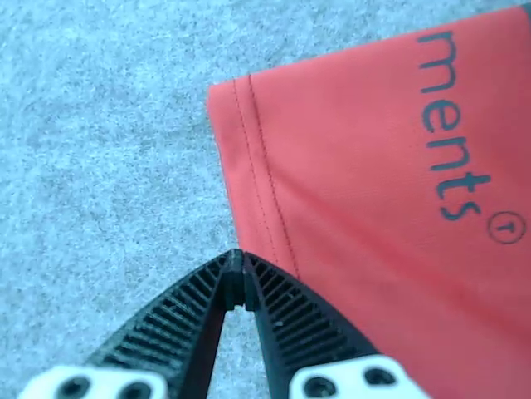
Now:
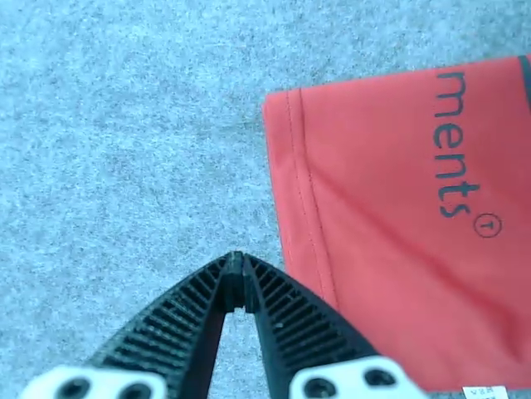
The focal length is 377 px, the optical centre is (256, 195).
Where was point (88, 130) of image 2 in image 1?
[21, 150]
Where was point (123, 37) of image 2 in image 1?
[54, 42]
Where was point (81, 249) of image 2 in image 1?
[19, 291]
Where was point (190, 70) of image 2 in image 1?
[127, 70]
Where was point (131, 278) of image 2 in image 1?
[75, 321]
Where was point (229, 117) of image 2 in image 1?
[174, 120]
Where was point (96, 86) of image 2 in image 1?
[28, 99]
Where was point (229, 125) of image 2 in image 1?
[175, 129]
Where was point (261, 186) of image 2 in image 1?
[217, 199]
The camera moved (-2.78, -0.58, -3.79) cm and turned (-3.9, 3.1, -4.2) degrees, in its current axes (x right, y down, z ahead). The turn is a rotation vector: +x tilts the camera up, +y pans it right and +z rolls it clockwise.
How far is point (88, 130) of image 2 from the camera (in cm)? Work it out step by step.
In image 1: (21, 150)
Lens distortion: small
Without the rotation = (21, 150) rotated by (3.9, -3.1, 4.2) degrees = (-6, 103)
Disparity in x = -6 - 88 = -94 px
Pixels from centre = -6 - 256 = -262 px
Depth = (focal length * move right - pixels from centre * move ahead) / disparity = (377 * (-2.78) - (-262) * (-3.79)) / (-94) = (-1048.06 - 992.98) / (-94) = -2041.04 / (-94) = 21.7 cm
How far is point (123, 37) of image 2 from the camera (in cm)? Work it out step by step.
In image 1: (54, 42)
Lens distortion: small
Without the rotation = (54, 42) rotated by (3.9, -3.1, 4.2) degrees = (33, -10)
Disparity in x = 33 - 123 = -90 px
Pixels from centre = 33 - 256 = -223 px
Depth = (focal length * move right - pixels from centre * move ahead) / disparity = (377 * (-2.78) - (-223) * (-3.79)) / (-90) = (-1048.06 - 845.17) / (-90) = -1893.23 / (-90) = 21.0 cm
